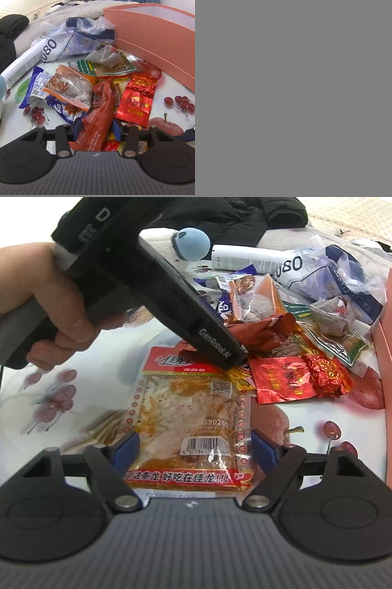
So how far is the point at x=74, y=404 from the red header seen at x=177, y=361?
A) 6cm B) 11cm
B
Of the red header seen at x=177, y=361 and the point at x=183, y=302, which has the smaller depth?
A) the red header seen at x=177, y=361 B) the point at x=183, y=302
B
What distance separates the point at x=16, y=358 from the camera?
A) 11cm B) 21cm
A
